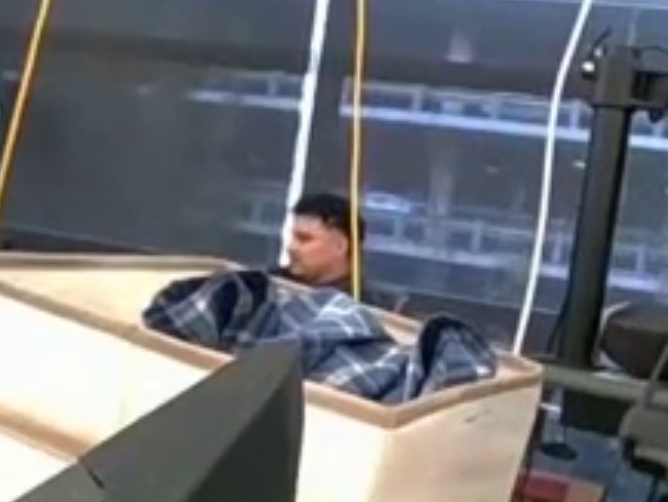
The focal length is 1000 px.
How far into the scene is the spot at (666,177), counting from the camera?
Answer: Approximately 2.40 m.
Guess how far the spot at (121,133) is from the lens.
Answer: Approximately 3.14 m.
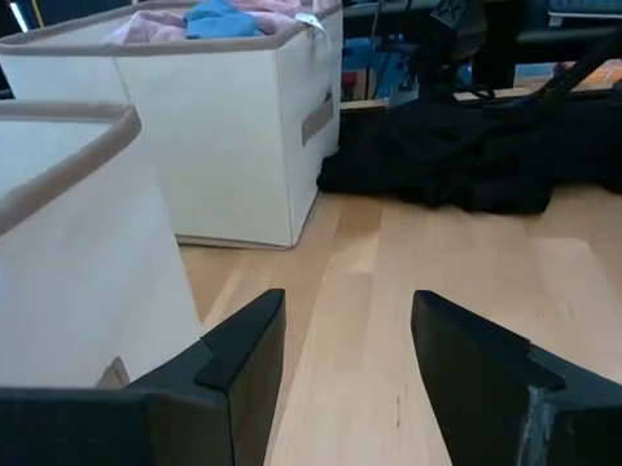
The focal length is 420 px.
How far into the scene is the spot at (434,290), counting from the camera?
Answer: Approximately 0.37 m.
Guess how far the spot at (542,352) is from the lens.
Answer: Approximately 0.07 m.
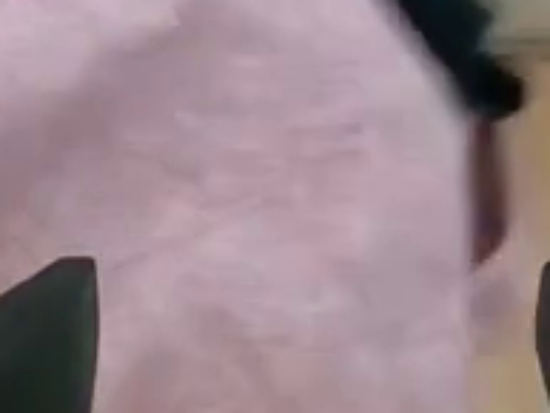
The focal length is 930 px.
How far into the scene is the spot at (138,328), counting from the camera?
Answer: Approximately 0.24 m.
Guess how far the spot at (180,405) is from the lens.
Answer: Approximately 0.25 m.
